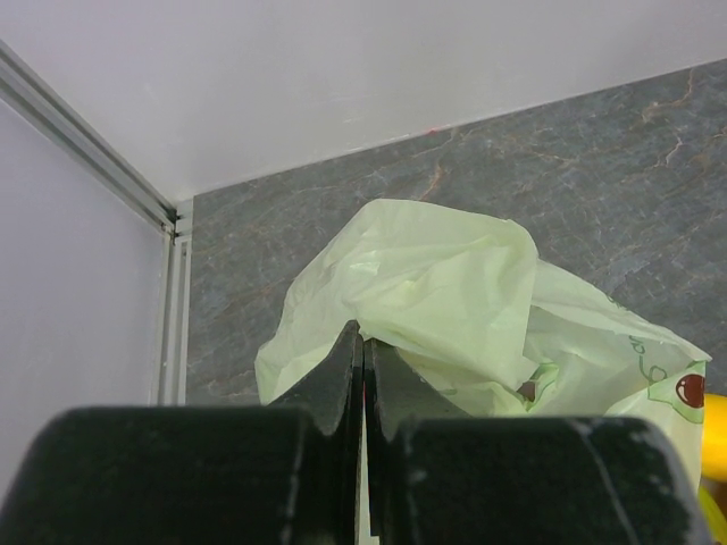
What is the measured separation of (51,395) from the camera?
42.0 cm

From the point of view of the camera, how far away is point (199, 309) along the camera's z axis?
548mm

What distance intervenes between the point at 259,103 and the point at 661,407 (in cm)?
49.3

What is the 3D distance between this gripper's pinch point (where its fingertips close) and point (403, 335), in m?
0.02

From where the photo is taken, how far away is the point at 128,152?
1.838ft

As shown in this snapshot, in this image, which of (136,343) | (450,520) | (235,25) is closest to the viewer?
(450,520)

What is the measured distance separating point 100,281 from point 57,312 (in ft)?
0.25

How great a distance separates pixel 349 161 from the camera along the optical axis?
0.60 meters

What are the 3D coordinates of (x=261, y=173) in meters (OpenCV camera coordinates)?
(-0.151, -0.141, 0.622)

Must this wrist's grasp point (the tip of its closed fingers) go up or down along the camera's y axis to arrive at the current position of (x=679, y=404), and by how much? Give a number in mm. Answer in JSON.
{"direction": "down", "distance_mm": 68}

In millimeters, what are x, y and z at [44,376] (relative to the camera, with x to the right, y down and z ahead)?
(-308, 97, 417)

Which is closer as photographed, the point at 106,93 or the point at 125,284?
the point at 106,93

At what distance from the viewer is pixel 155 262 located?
62.8 cm

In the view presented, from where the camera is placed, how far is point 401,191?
0.56 m

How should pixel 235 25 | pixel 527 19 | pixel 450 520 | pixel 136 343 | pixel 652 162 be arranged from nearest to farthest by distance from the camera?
pixel 450 520, pixel 235 25, pixel 527 19, pixel 652 162, pixel 136 343

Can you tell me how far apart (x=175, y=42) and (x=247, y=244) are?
0.783 feet

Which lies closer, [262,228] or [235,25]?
[235,25]

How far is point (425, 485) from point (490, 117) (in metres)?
0.62

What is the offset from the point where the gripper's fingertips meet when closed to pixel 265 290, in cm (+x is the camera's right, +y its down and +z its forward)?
(-12.5, 0.1, 39.1)

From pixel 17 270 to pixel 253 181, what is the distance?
0.975 ft

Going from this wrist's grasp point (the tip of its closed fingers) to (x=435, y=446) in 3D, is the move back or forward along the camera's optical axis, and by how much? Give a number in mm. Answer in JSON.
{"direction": "back", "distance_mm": 116}

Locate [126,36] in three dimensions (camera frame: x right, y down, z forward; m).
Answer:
(-0.239, -0.233, 0.432)

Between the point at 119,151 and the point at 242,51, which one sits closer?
the point at 242,51

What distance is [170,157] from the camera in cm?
57.8

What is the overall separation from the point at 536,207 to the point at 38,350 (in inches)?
21.20

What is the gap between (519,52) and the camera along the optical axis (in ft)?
1.68

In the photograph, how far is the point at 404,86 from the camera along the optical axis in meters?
0.53
